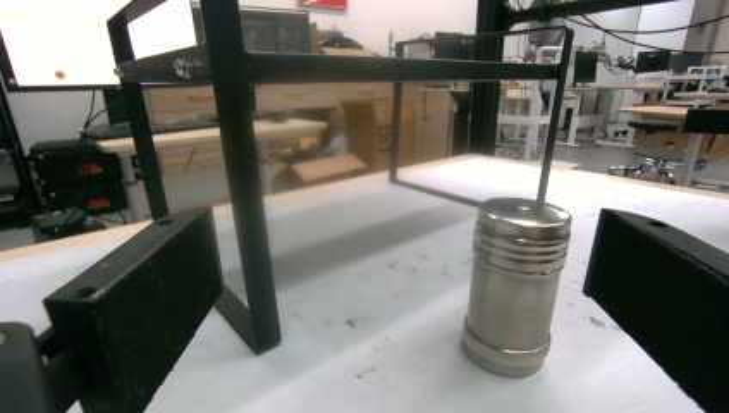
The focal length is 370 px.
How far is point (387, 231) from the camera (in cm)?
35.6
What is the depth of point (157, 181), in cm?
32.6
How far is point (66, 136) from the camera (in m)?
2.466
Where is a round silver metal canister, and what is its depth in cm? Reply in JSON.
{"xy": [523, 226], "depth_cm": 15.5}
